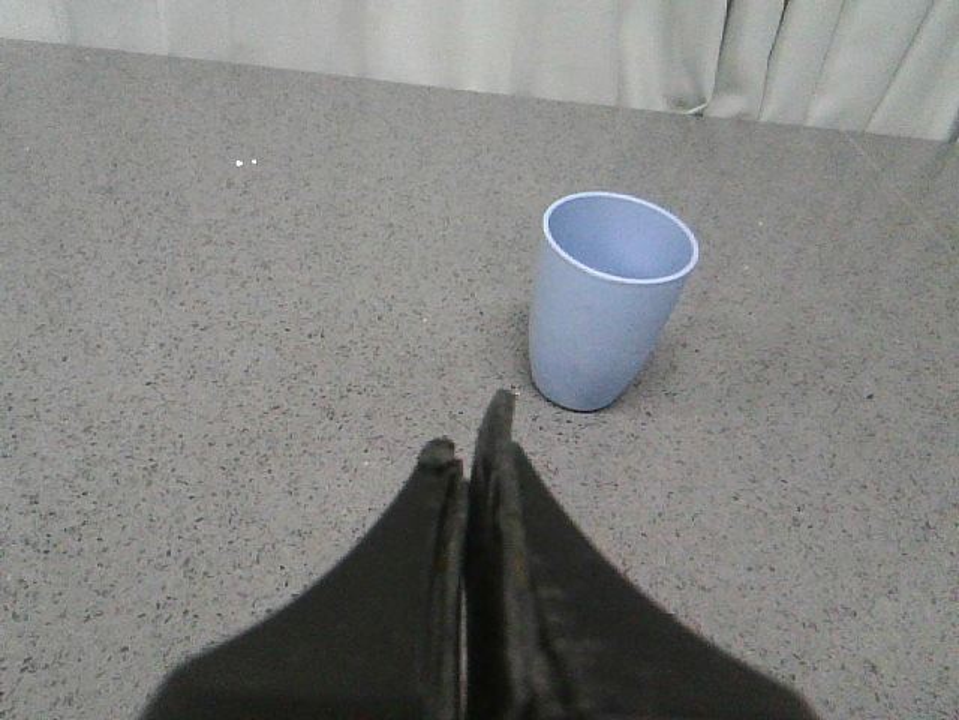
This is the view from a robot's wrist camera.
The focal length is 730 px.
[INFO] the blue cup width across (centimeters): 7
[INFO] measured depth of the blue cup (centimeters): 35
[INFO] the blue cup actual length (centimeters): 12
